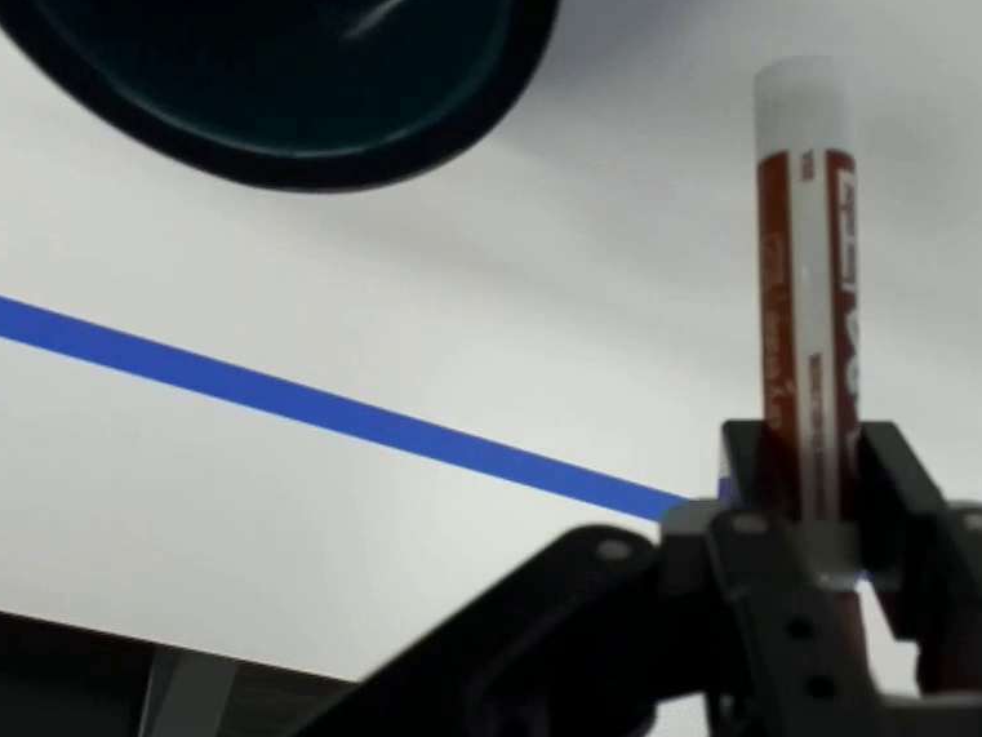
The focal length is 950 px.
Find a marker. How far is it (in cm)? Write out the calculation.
Position in the image: (807, 287)
Opposite edges: (803, 58), (816, 520)
Apparent size = sqrt((816 - 803)^2 + (520 - 58)^2) = 462 px
Real size: about 8.3 cm
Distance = focal length * real size / apparent size = 950 * 8.3 / 462 = 17.1 cm
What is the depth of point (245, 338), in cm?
35.9
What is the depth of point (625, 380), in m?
0.371
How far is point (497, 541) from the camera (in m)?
0.461
